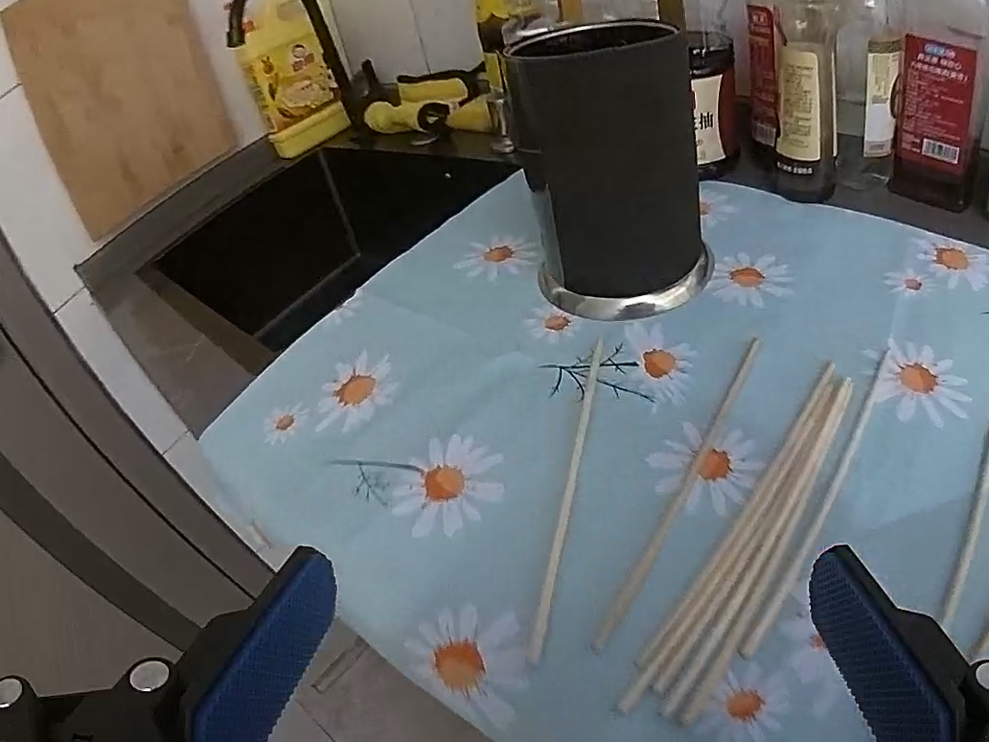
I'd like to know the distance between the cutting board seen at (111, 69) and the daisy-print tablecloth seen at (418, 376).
0.645 meters
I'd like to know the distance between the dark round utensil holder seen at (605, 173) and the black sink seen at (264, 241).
0.621 meters
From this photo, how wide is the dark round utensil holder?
0.100 meters
